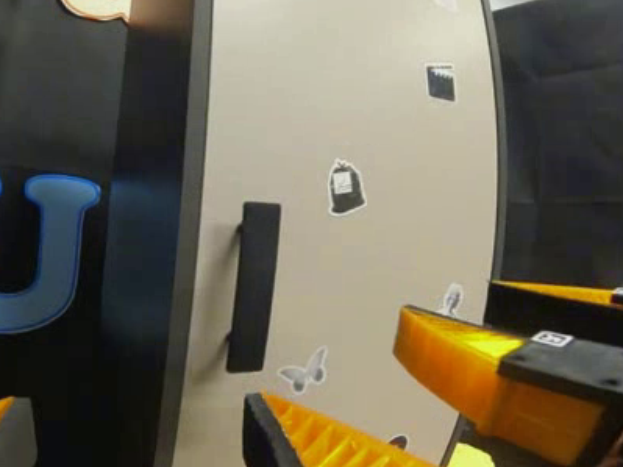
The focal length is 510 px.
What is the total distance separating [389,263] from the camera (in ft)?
1.514

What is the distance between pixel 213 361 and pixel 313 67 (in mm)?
287

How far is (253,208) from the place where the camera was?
14.06 inches

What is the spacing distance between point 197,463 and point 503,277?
1170mm

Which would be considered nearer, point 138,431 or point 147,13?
point 138,431

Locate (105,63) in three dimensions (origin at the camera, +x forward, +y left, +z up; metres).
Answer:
(0.760, 0.346, 0.335)

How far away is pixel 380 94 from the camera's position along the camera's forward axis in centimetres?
44.7

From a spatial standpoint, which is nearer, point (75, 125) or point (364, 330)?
point (364, 330)

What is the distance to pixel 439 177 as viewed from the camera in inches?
19.18

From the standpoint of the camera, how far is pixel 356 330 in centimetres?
44.9

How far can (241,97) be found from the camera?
376 millimetres

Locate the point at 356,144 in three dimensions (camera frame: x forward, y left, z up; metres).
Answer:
(0.435, -0.042, 0.086)

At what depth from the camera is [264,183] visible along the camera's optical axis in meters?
0.390

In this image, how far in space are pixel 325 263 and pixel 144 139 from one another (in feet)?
0.751

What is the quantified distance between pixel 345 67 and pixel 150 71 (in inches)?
8.06

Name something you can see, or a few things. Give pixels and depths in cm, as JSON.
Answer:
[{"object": "cabinet", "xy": [158, 221], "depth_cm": 40.8}]

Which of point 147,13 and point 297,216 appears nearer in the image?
point 297,216

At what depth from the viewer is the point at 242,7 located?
1.231 feet
